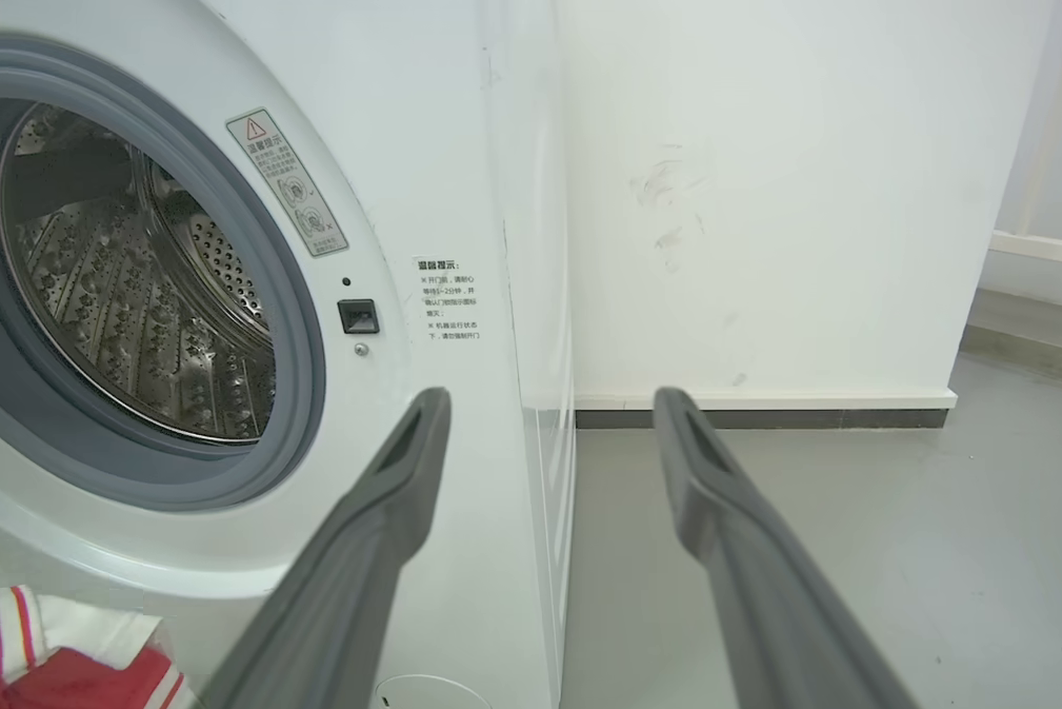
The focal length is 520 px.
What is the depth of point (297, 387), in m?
0.346
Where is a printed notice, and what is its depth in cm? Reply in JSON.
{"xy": [451, 309], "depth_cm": 28.9}
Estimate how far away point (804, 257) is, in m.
0.833
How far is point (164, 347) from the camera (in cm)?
66.7
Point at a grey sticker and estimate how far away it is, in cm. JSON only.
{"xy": [255, 130], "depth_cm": 27.2}
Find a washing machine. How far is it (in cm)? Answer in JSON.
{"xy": [222, 203], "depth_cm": 29.0}
